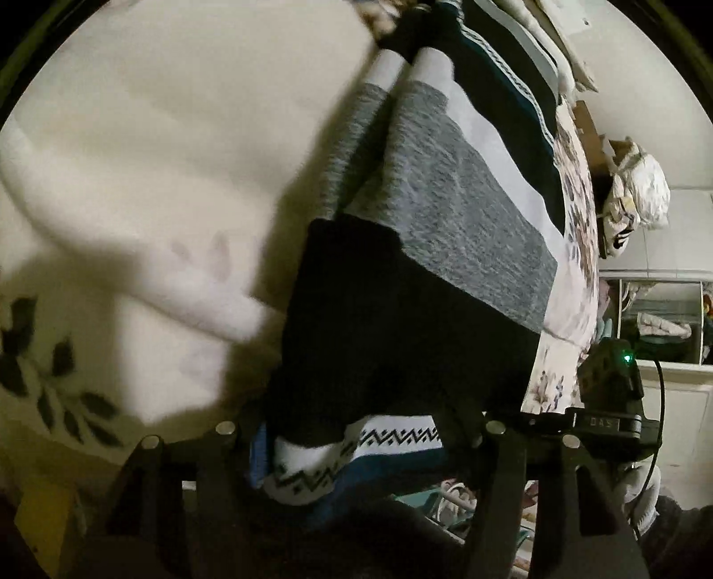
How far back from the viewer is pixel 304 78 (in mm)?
71

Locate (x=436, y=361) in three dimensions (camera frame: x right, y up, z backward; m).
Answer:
(0.037, -0.027, -0.118)

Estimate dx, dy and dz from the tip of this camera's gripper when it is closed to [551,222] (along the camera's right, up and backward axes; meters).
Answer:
(0.172, 0.106, -0.052)

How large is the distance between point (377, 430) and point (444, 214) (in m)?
0.095

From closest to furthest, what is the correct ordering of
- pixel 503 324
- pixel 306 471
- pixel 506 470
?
1. pixel 506 470
2. pixel 306 471
3. pixel 503 324

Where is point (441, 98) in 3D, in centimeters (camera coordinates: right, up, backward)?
(4.0, 9.5, -9.4)

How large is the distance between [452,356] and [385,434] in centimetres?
4.9

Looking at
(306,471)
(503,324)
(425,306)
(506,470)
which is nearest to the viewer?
(506,470)

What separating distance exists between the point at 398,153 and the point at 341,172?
0.071ft

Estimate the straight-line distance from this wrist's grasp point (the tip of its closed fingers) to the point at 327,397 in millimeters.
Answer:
52

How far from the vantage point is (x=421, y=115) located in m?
0.087

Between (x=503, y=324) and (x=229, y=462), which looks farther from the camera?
(x=503, y=324)

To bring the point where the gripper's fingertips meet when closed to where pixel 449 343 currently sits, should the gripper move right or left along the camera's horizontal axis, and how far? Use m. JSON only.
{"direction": "right", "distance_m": 0.045}

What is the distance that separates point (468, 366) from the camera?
0.435 ft

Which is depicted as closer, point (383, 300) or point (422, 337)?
point (383, 300)

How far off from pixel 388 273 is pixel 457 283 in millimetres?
49

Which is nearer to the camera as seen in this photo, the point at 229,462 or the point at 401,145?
the point at 229,462

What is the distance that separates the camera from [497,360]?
0.148 meters

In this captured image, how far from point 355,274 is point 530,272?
0.141 metres

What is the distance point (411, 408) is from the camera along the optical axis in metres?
0.112

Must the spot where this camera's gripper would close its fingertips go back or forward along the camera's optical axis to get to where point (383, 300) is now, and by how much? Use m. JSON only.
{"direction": "back", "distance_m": 0.043}

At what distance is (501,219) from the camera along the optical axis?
13.3 cm

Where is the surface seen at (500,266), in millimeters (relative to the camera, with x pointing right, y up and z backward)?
(83, 22, -137)

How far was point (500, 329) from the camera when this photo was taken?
5.71 inches

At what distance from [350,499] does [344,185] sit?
5.05 inches

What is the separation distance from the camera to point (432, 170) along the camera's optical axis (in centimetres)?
9.5

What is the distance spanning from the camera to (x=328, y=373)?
7.9 centimetres
